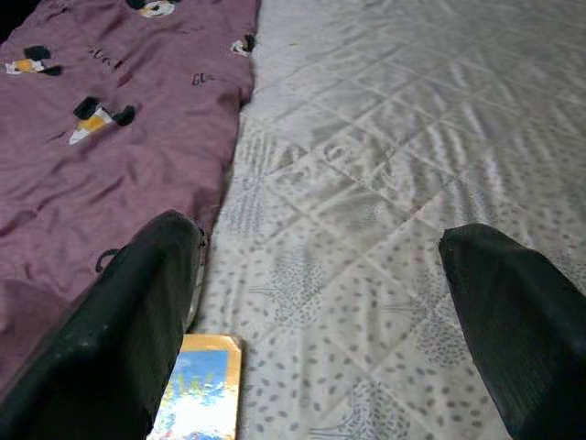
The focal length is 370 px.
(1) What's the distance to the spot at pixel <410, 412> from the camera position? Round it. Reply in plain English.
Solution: The depth is 33 cm.
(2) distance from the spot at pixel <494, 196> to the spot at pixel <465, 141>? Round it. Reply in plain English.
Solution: The distance is about 11 cm.
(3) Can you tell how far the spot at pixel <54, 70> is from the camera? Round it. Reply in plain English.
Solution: Close to 75 cm.
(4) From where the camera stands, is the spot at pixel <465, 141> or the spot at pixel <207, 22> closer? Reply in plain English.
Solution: The spot at pixel <465, 141>, it seems.
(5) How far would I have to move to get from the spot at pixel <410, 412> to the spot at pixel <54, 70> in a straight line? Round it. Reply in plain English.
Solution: 86 cm
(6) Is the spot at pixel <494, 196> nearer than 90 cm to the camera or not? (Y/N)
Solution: Y
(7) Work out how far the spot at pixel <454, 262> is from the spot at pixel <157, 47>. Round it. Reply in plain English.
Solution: About 83 cm, straight-line.
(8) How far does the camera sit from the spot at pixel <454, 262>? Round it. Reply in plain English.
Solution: 10 cm or so.
